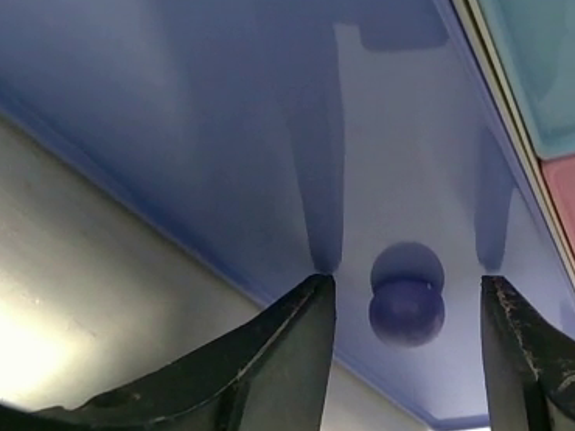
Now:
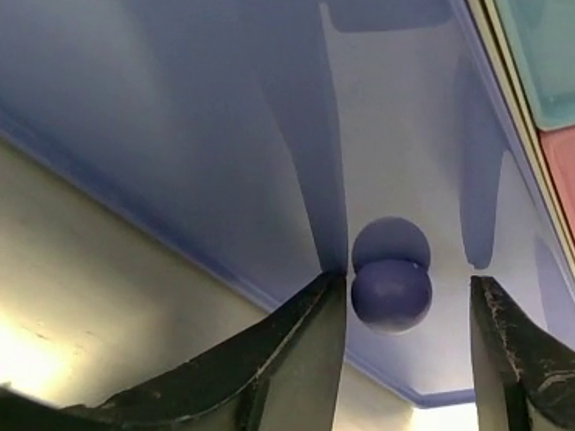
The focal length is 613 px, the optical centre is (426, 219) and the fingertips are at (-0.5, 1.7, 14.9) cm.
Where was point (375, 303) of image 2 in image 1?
[389, 324]
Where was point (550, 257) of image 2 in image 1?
[557, 279]
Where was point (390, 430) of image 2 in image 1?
out of view
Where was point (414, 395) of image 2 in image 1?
[429, 418]
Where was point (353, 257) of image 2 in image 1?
[371, 277]
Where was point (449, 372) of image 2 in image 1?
[466, 397]
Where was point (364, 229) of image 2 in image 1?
[383, 251]
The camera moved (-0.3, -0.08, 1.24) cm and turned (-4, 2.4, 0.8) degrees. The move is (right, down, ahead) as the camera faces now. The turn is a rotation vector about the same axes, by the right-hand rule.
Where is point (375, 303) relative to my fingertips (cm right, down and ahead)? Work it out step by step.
In image 1: (389, 324)
Lens distortion: too large to triangulate
Depth ≈ 14.4 cm
Right of the camera = (x − centre x) × depth / focal length = (375 − 426) × 14.4 / 613 = -1.2 cm
Down from the camera = (y − centre y) × depth / focal length = (303 − 219) × 14.4 / 613 = 2.0 cm
Offset = (right, down, depth) − fingertips = (-1.2, 2.0, 14.4) − (-0.5, 1.7, 14.9) = (-0.7, 0.3, -0.5) cm
Is that point where the fingertips would close? yes
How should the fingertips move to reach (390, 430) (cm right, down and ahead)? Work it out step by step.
In image 1: out of view, so can't triangulate
Depth ≈ 22.4 cm
Right of the camera = (x − centre x) × depth / focal length = (390 − 426) × 22.4 / 613 = -1.3 cm
Down from the camera = (y − centre y) × depth / focal length = (430 − 219) × 22.4 / 613 = 7.7 cm
Offset = (right, down, depth) − fingertips = (-1.3, 7.7, 22.4) − (-0.5, 1.7, 14.9) = (-0.8, 6.0, 7.5) cm
Is that point where the fingertips would close? no
